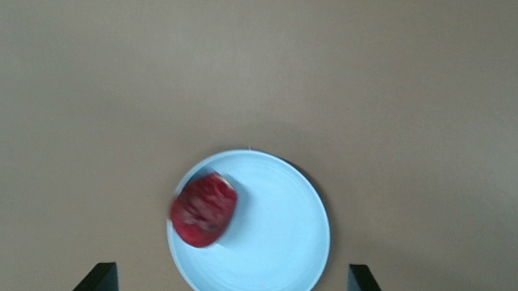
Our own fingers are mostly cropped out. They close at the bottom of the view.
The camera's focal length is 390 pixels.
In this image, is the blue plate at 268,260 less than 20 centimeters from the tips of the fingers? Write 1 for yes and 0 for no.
0

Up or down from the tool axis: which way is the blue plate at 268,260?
down

